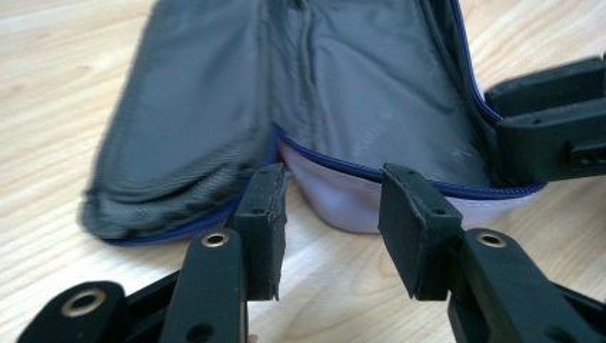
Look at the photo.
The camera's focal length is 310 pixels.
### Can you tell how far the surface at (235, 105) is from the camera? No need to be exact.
18 cm

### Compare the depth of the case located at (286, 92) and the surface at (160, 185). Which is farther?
the case located at (286, 92)

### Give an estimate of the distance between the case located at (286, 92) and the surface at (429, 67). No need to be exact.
10 cm

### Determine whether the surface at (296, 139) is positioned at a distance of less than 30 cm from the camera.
yes

